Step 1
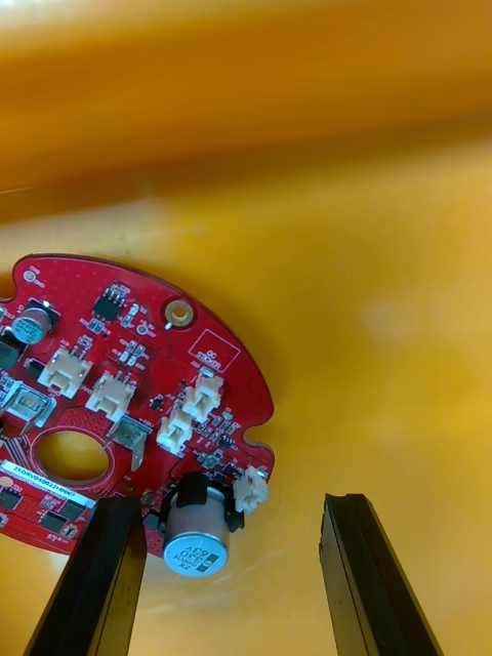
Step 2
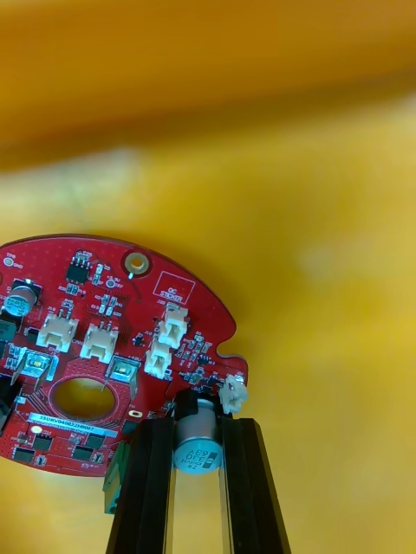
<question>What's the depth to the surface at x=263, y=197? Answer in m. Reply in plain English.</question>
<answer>The camera is 0.111 metres from the surface at x=263, y=197.</answer>
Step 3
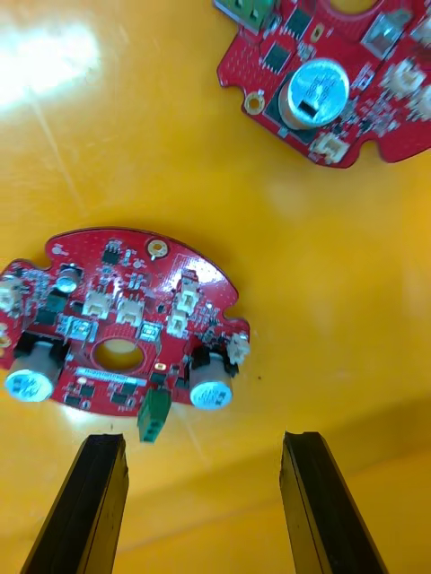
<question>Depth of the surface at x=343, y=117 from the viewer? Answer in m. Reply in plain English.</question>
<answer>I'd say 0.107 metres.</answer>
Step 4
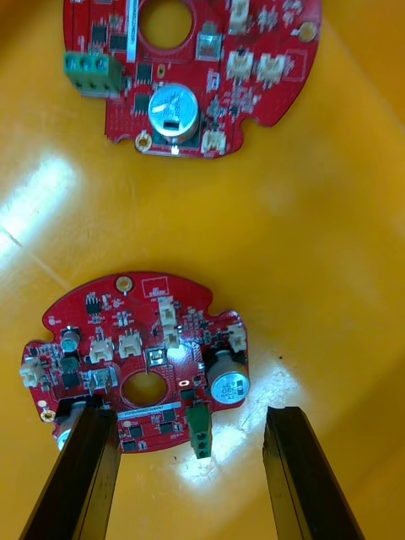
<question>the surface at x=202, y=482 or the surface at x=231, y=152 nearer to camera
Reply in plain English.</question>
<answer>The surface at x=231, y=152 is nearer the lens.</answer>
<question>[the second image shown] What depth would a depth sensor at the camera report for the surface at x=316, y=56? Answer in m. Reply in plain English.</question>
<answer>Estimated at 0.099 metres.</answer>
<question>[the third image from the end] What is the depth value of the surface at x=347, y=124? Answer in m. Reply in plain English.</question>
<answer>About 0.106 metres.</answer>
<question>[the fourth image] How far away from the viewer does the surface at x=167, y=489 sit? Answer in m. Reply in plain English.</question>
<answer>0.164 metres, roughly.</answer>
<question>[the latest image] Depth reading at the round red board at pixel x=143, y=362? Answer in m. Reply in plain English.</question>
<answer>I'd estimate 0.137 metres.</answer>
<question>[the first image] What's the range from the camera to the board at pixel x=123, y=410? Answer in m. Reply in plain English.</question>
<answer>Its depth is about 0.093 metres.</answer>
